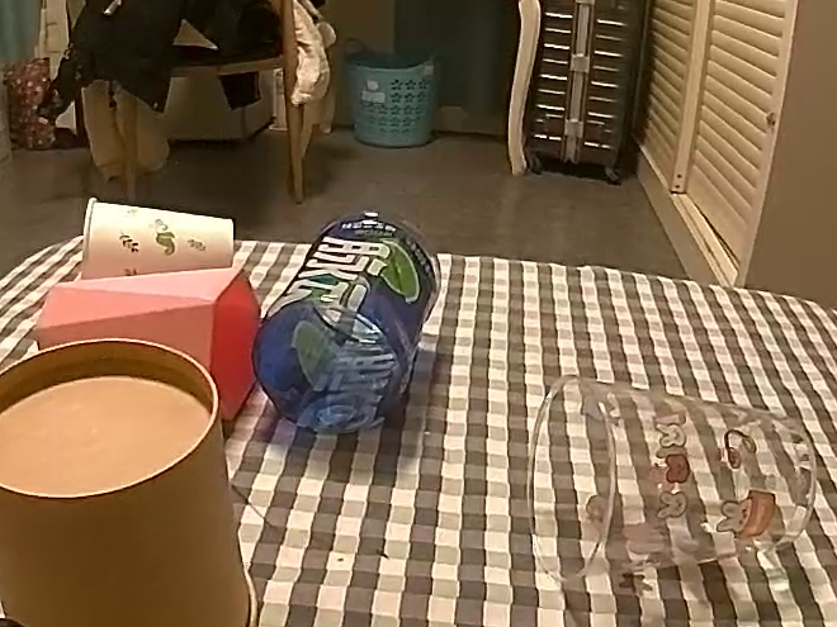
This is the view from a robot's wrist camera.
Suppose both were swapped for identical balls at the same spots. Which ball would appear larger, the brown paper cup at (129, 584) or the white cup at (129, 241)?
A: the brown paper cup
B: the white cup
A
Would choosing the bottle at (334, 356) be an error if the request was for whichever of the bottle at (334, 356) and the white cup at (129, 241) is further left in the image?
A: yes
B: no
A
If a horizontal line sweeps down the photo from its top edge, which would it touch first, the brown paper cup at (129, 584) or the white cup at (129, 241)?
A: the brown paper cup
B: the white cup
B
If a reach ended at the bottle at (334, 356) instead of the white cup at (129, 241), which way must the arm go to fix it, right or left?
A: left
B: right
A
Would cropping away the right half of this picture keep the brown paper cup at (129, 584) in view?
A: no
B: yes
B
